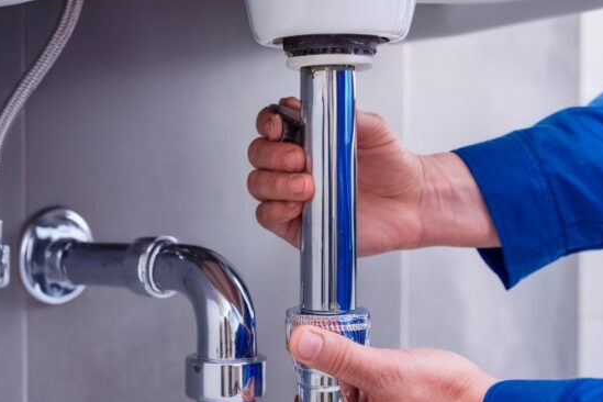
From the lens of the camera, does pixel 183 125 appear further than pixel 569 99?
No

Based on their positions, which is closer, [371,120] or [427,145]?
[371,120]

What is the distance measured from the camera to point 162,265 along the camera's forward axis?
647 mm

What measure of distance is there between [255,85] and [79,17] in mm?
189

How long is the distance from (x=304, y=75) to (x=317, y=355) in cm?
16

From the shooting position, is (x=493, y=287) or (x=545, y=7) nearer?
(x=545, y=7)

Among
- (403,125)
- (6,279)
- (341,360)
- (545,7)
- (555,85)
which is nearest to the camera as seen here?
(341,360)

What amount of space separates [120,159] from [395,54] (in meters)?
0.38

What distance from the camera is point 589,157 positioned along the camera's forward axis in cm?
77

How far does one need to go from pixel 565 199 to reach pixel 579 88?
27.3 inches

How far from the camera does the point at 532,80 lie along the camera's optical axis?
1.29 m

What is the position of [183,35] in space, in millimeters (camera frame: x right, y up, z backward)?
(-96, 136, -834)

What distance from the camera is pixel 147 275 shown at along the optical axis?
2.15 feet

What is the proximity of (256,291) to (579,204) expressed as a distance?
0.99ft

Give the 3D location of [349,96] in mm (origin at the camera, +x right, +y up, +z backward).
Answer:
(27, 59, -567)

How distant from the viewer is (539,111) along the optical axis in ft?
4.31

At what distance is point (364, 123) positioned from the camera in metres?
0.69

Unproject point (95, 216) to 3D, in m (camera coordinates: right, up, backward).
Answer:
(-0.16, -0.01, -0.78)

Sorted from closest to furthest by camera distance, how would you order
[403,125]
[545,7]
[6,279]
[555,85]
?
[6,279] < [545,7] < [403,125] < [555,85]

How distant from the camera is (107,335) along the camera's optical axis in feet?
2.62

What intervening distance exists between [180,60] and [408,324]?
0.41 m

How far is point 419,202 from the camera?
753mm

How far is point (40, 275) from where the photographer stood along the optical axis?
0.73 meters
